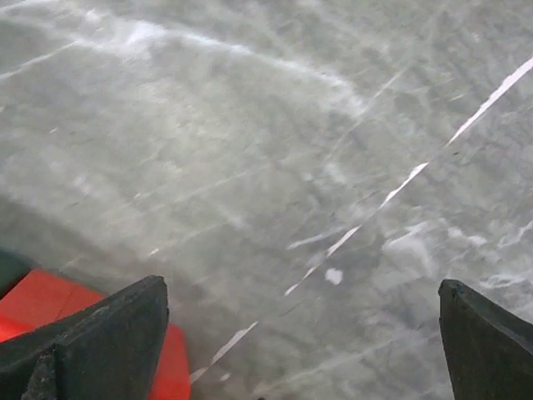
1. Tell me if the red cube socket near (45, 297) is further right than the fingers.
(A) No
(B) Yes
(A) No
